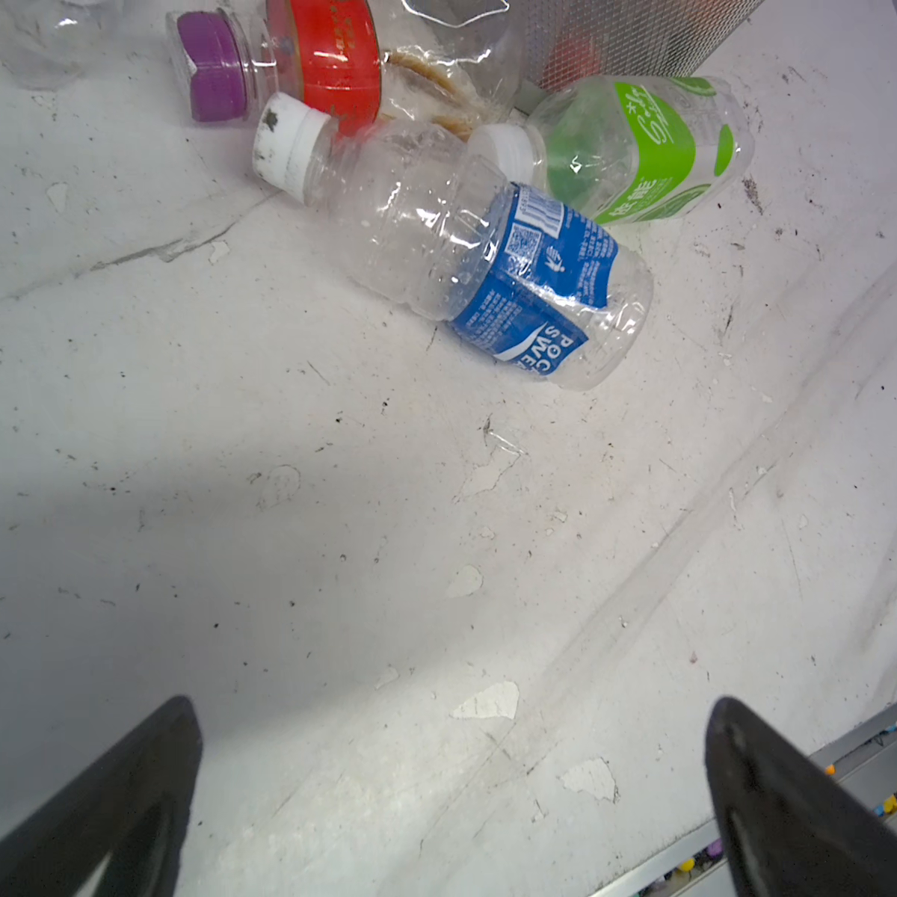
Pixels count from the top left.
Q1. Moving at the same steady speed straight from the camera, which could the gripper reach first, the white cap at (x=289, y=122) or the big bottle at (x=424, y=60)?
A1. the white cap

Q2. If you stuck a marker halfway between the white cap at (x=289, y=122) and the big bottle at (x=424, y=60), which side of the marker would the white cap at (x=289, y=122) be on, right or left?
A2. left

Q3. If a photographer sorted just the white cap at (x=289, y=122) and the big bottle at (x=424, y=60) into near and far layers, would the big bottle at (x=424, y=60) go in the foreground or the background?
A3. the background

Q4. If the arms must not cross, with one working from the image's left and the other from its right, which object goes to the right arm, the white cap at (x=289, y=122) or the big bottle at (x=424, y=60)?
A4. the big bottle

